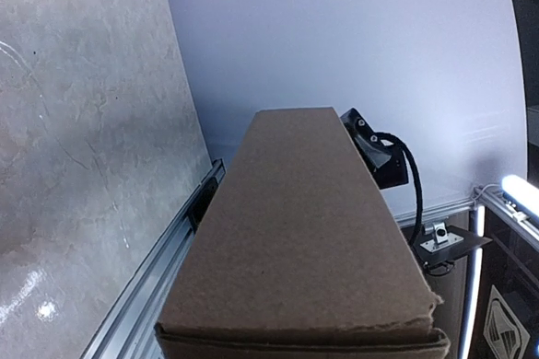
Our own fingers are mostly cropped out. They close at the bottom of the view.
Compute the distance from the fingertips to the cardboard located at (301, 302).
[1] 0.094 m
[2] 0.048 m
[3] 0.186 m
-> 2
